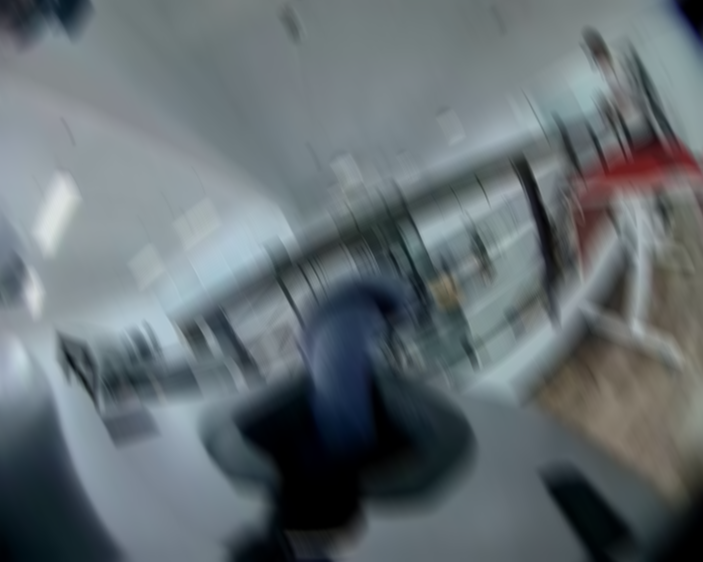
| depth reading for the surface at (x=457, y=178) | 63.4 cm |
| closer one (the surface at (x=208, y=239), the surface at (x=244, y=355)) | The surface at (x=244, y=355) |
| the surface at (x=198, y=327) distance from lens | 60.4 cm |
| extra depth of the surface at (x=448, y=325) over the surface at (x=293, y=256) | 522.0 cm |
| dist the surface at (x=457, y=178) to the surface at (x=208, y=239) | 690.8 cm |
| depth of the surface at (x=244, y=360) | 65.7 cm |
